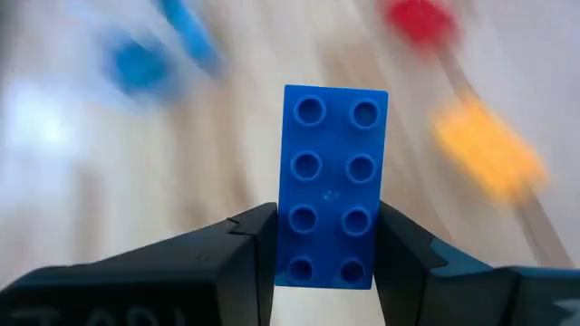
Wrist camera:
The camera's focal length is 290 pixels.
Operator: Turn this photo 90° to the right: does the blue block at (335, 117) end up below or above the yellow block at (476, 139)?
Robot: above
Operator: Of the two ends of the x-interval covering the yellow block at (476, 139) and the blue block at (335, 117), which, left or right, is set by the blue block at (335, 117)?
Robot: left
